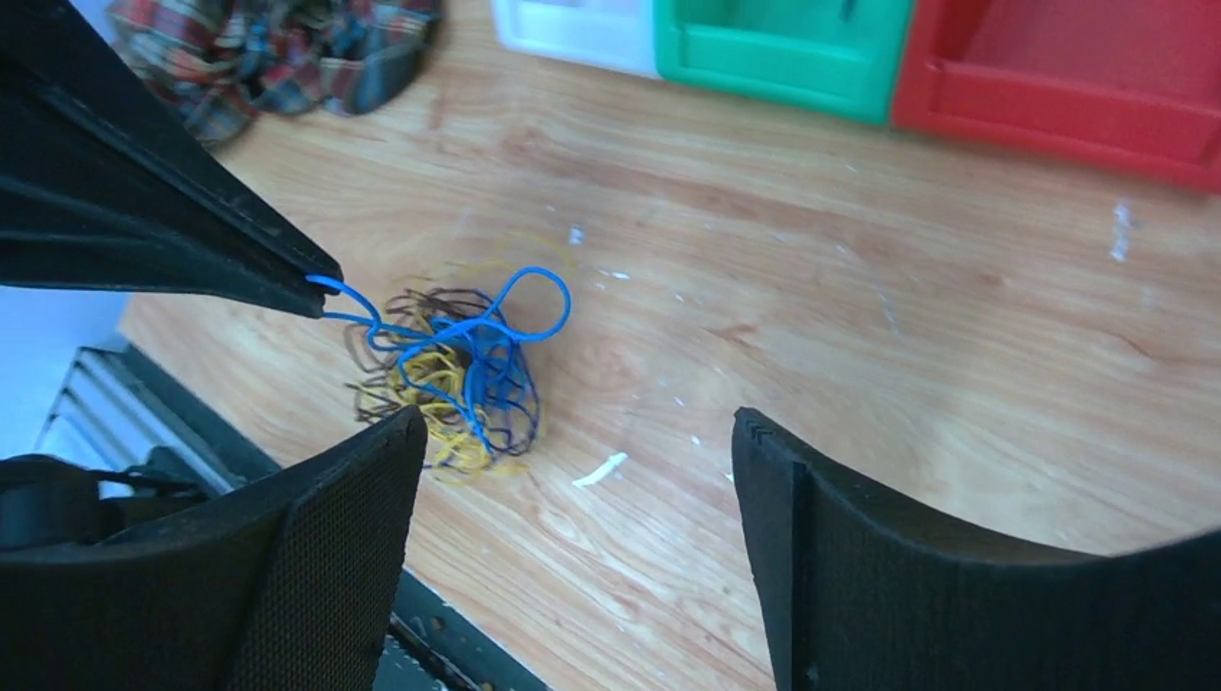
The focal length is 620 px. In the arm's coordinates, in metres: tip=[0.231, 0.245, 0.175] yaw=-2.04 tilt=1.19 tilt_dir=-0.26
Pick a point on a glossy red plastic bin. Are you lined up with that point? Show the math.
Glossy red plastic bin: at (1129, 97)
Spot straight below the gripper: (755, 469)
Gap right in the picture ≈ 0.150 m
Gap up in the picture ≈ 0.118 m
Picture right, in the arm's axes = (cos(yaw), sin(yaw)) = (cos(-2.04), sin(-2.04)) = (-0.452, -0.892)
Picture up, in the arm's axes = (-sin(yaw), cos(yaw)) = (0.892, -0.452)
Move = gap right × picture right + gap up × picture up = 0.150 × (-0.452, -0.892) + 0.118 × (0.892, -0.452) = (0.037, -0.187) m
Target = tip + move = (0.231, 0.245) + (0.037, -0.187) = (0.268, 0.058) m
Length of the move = √(0.037² + (-0.187)²) = 0.191 m
Lined up (within 0.02 m)? 0.191 ≥ 0.02, so no
